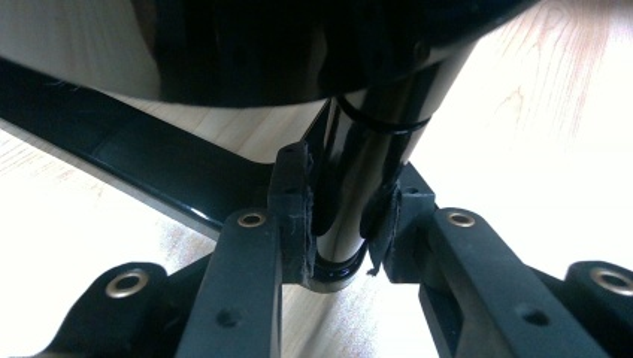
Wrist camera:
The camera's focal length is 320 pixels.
How far does the glossy black post at column 365, row 185 lie from the point of view of this shot? Report lengths in centimeters. Digits only. -> 7.5
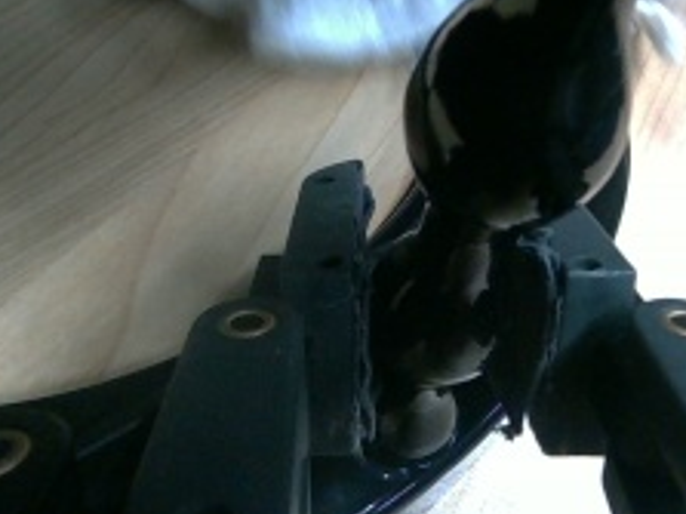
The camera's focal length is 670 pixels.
How far does the spot at pixel column 355, row 152 lie from the point of view of this shot? Report lengths in centimeters. Digits only. -> 15.2
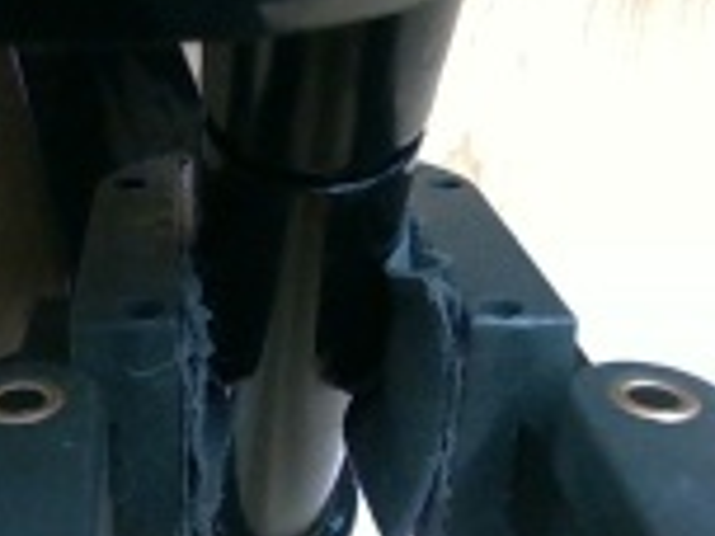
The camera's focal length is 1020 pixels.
How far does the shiny dark post at column 298, row 181 lie from the point of view of this shot? Report lengths in centimeters. Digits only. -> 8.4
